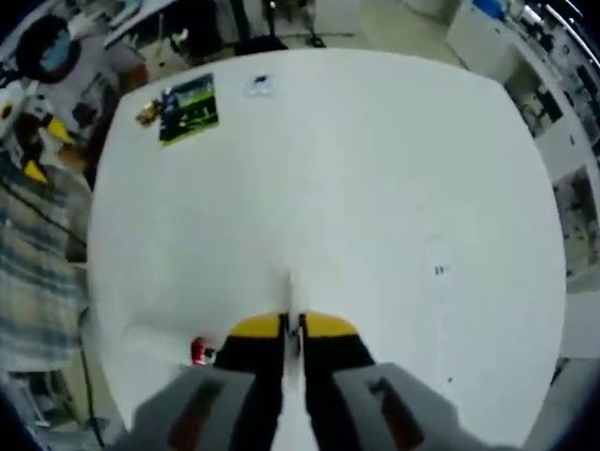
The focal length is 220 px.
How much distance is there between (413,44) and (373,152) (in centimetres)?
220.4

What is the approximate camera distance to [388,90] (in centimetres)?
34.6

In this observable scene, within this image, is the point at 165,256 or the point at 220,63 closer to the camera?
the point at 165,256

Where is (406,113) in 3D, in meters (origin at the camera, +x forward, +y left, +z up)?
(0.335, -0.196, 0.201)

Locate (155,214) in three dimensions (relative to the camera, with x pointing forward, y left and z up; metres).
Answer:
(0.287, 0.219, 0.014)

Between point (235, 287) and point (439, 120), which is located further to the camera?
point (439, 120)

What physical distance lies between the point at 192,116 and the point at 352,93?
288 millimetres

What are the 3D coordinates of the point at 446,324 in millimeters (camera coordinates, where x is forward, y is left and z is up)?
(256, -219, -152)

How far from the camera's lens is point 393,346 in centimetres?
25.1

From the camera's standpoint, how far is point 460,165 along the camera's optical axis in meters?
0.31

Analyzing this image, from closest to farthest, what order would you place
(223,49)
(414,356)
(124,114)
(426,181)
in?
(414,356) → (426,181) → (124,114) → (223,49)

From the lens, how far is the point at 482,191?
0.998 ft

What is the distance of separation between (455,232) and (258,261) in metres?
0.30

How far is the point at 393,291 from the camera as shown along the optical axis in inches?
10.57

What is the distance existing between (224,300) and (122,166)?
31.2 cm

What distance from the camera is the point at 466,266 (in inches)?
10.84

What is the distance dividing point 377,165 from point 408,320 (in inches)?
8.96

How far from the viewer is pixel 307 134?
31.8 cm

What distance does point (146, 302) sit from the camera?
10.12 inches

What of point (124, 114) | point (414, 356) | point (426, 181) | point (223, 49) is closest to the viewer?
point (414, 356)

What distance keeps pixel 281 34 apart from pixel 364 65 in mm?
1596

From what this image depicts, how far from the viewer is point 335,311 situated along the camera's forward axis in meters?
0.26

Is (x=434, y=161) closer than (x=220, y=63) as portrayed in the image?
Yes
